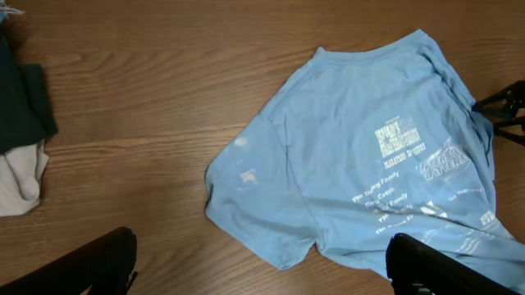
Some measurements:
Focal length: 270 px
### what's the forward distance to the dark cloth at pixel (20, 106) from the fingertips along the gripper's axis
22 cm

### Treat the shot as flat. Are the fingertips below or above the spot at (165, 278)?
Above

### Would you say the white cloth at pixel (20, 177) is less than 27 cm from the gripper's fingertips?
No

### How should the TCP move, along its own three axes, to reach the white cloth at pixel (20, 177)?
28 cm to the left, 9 cm down and 19 cm forward

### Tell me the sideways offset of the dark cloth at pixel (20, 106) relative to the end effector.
28 cm to the left

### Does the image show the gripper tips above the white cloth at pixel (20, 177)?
No

